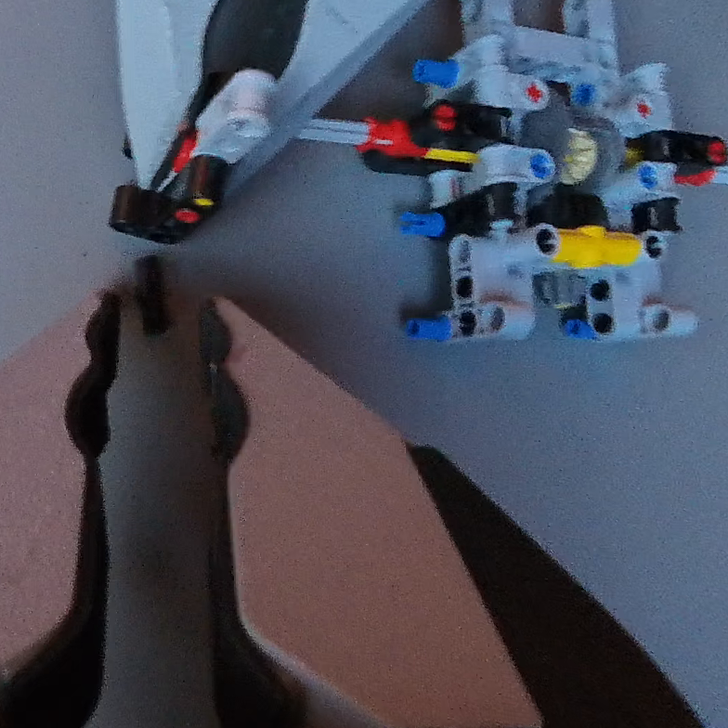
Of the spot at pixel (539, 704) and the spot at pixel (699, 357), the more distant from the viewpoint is the spot at pixel (699, 357).
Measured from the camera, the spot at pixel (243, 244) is 16.5 centimetres away.
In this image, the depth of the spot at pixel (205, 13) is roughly 12.3 centimetres.
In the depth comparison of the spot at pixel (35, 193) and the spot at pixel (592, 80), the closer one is the spot at pixel (35, 193).
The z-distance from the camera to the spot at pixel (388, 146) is 16.6 centimetres.
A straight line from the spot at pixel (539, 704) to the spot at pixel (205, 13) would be 11.0 centimetres long.
